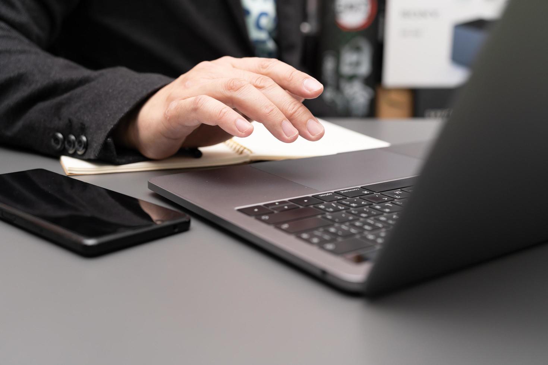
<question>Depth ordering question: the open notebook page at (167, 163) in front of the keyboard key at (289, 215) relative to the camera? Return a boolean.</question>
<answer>False</answer>
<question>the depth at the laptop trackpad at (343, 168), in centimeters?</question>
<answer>59.3 cm</answer>
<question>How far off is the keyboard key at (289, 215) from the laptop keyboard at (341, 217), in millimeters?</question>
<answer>31 mm</answer>
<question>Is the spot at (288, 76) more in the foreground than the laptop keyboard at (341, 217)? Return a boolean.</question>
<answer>False</answer>
